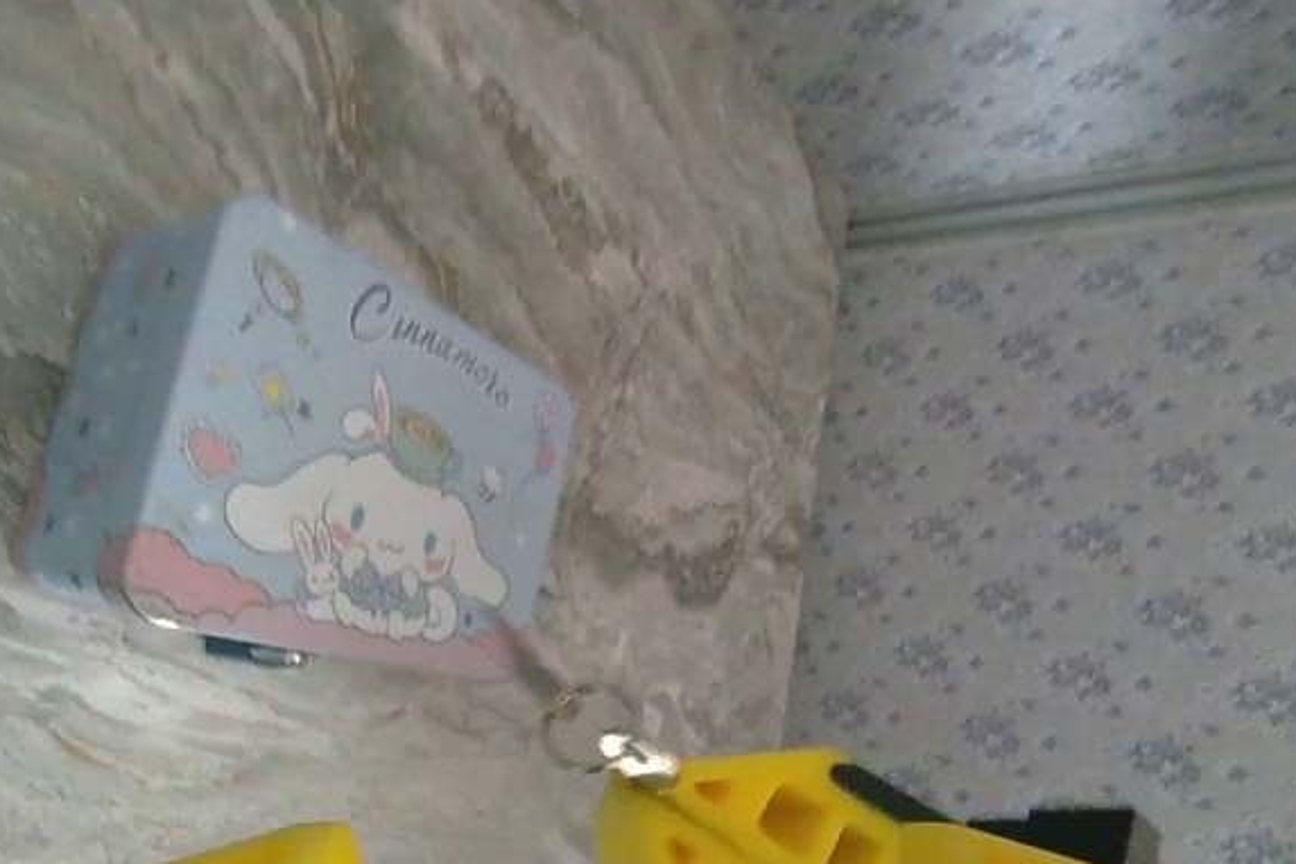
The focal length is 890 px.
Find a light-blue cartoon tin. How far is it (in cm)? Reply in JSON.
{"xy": [313, 428], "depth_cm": 28.5}
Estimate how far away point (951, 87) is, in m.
0.677
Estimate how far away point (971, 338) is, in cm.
82.6
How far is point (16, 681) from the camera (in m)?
0.284
